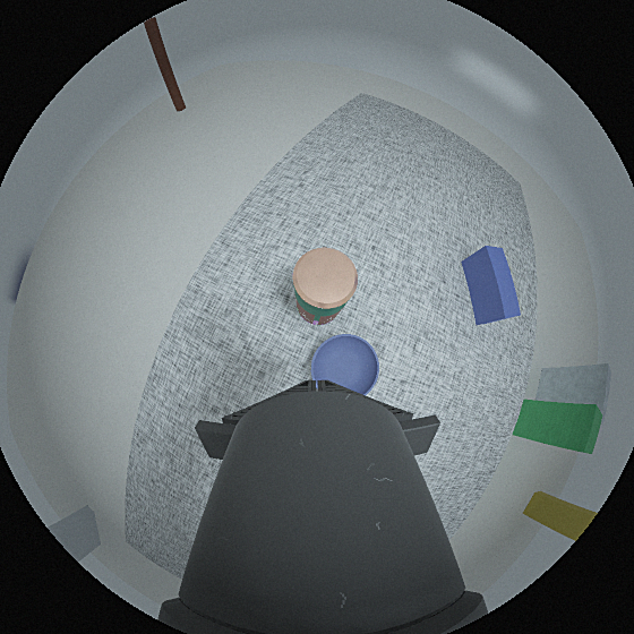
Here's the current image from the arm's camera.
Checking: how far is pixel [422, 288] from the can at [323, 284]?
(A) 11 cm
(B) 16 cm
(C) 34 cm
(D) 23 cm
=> D
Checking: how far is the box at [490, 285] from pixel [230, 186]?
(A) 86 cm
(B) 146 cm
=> B
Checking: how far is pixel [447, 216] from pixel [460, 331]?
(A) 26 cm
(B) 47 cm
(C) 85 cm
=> A
